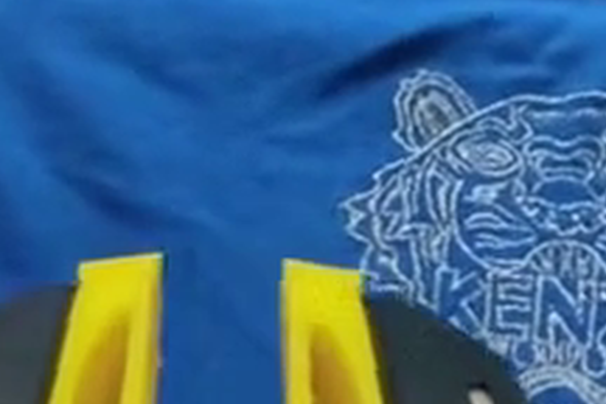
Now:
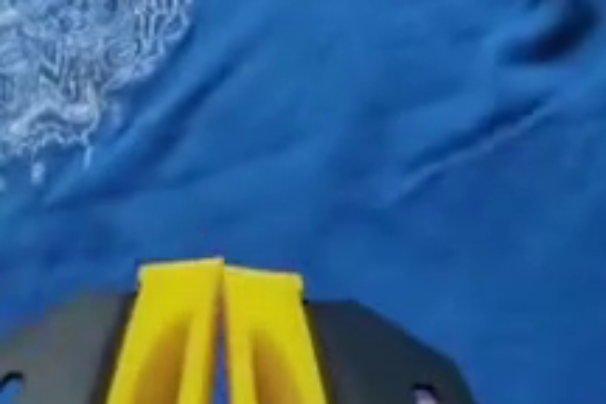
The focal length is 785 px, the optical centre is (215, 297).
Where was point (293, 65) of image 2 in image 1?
out of view
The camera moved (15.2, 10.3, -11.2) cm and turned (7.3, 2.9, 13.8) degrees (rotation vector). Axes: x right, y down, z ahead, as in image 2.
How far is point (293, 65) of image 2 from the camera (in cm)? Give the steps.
Match in image 1: out of view, so can't triangulate
Depth ≈ 27.5 cm
